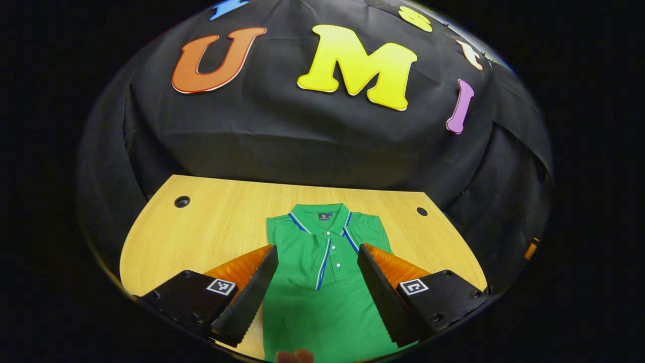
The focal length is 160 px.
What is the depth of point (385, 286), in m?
0.073
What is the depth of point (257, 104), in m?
0.356
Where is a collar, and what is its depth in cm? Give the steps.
Pixel: (308, 223)
Opposite edges: (292, 219), (348, 219)
Size in pixels = 348 - 292 = 56 px
Actual size ≈ 15.1 cm
Depth = focal length × actual size / size in pixels = 160 × 15.1 / 56 = 43.1 cm
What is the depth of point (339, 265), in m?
0.295
